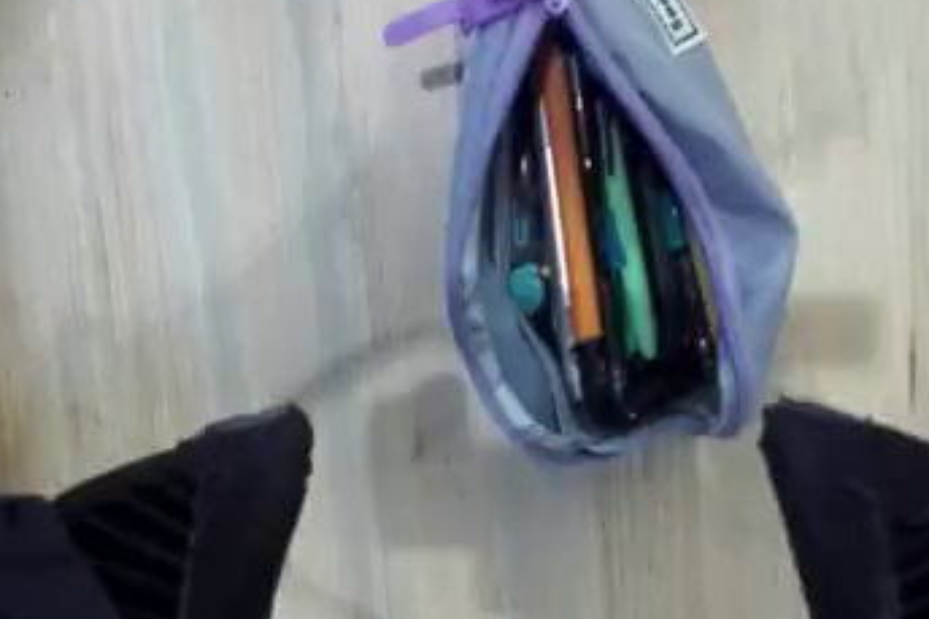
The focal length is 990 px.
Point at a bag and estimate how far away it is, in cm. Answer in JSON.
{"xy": [617, 220], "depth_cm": 37.8}
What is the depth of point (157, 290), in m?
0.425
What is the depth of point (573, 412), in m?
0.383
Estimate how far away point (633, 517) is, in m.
0.427
